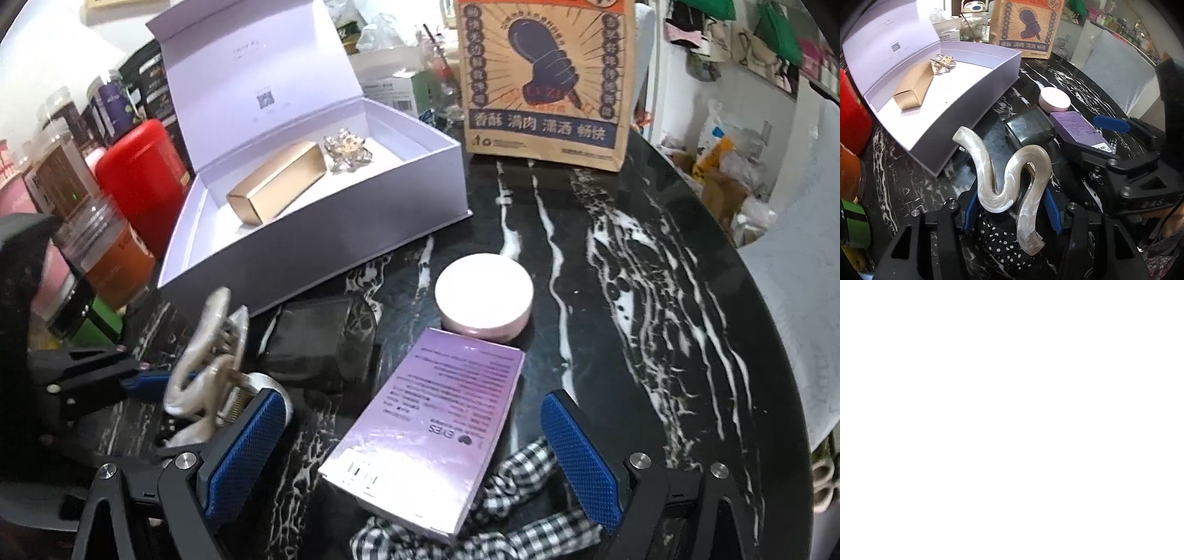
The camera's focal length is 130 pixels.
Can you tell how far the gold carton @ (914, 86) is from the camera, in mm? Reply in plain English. I'd say 142 millimetres.
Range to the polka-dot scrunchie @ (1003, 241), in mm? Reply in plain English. Close to 105 millimetres.
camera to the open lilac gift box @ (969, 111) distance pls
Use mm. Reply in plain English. About 139 millimetres.
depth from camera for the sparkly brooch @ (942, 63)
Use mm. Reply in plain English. It's 201 millimetres away.
